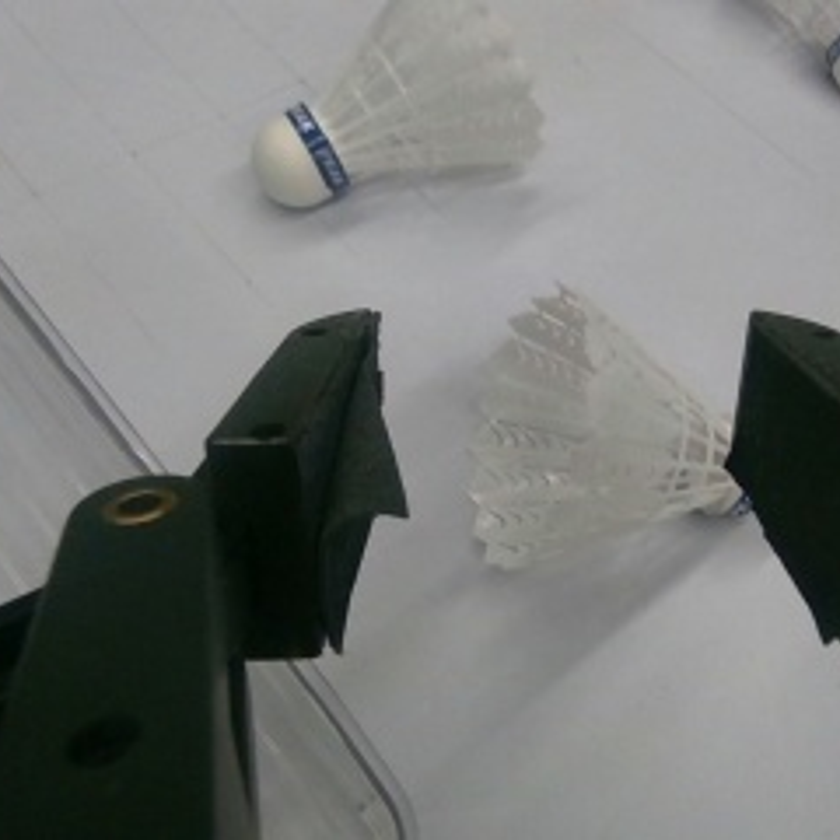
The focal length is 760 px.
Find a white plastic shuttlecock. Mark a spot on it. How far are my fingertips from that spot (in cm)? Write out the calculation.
Where the fingertips would meet: at (555, 387), depth ≈ 10.8 cm
White plastic shuttlecock: at (425, 110), depth ≈ 22.1 cm
Ahead = object depth - fingertip depth = 22.1 - 10.8 = 11.3 cm
Right of the fingertips ≈ -3.3 cm
Down from the fingertips ≈ -8.6 cm
Distance = sqrt(ahead^2 + right^2 + down^2) = sqrt(11.3^2 + (-3.3)^2 + (-8.6)^2) = 14.6 cm
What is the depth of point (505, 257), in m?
0.23
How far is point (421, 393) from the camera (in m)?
0.21
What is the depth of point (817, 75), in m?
0.30
